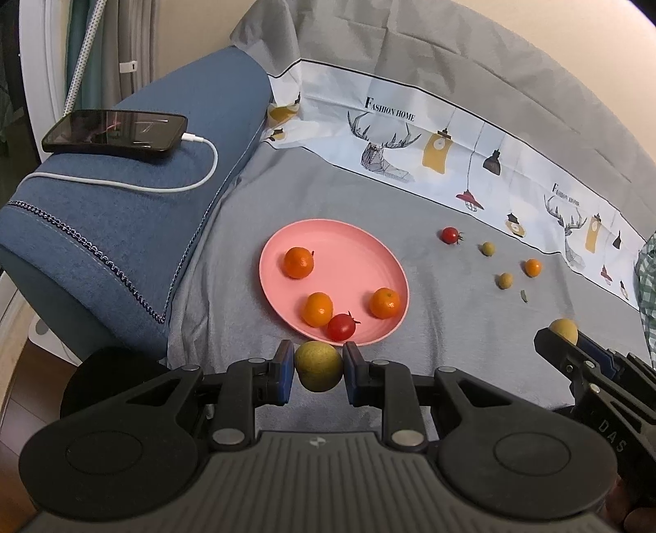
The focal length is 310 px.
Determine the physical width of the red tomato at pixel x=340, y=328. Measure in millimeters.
Roughly 35 millimeters.
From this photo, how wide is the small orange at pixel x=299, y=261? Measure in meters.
0.038 meters, roughly.
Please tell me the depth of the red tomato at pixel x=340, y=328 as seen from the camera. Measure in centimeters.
I'd say 34.1 centimeters.
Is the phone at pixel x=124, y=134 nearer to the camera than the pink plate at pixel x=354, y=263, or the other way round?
The phone, I think.
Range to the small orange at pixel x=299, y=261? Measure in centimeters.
Roughly 37.6 centimeters.
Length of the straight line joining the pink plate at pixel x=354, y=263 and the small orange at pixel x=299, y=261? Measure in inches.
Around 3.7 inches.
